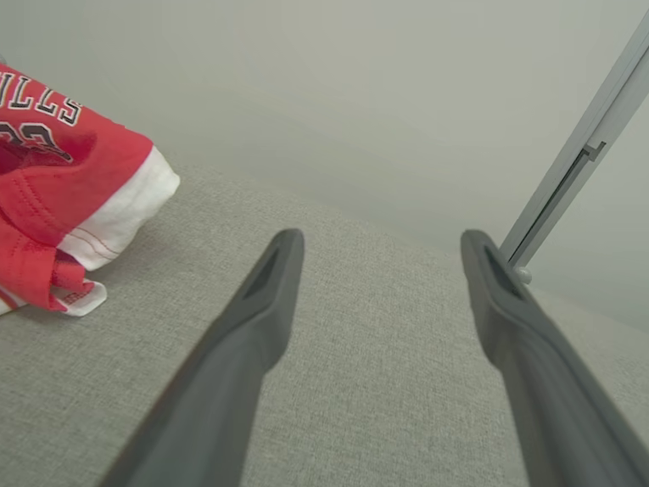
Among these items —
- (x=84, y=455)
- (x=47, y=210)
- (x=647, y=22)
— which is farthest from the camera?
(x=647, y=22)

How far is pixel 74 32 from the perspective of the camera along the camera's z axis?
0.74 metres

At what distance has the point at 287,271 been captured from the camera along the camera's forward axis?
0.09 metres

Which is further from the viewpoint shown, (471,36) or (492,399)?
(471,36)

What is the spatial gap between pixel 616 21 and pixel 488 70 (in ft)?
0.62

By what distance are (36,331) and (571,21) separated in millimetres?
680

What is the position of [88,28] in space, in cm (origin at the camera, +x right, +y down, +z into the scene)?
(-39.0, -35.9, 72.7)

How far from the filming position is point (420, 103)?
64.0 cm

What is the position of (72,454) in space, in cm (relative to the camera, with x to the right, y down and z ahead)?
(-10.9, 9.2, 20.4)

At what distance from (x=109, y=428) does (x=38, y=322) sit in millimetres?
77

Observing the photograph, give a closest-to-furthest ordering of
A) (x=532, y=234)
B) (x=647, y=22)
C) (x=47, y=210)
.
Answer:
1. (x=47, y=210)
2. (x=647, y=22)
3. (x=532, y=234)

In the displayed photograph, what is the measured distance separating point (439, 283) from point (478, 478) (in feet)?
0.58

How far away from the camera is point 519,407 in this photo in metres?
0.07

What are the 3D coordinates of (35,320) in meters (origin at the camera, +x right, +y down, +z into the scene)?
(-0.154, 0.041, 0.251)

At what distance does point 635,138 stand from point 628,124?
2.8cm

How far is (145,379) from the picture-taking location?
238 millimetres

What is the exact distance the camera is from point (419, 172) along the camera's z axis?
700 mm

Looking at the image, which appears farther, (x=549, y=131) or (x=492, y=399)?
(x=549, y=131)

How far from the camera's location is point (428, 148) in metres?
0.67

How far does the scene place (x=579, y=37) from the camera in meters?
0.53

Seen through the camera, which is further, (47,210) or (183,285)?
(183,285)

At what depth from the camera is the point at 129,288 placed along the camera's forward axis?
0.930 ft

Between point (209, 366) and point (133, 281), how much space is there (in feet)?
0.78
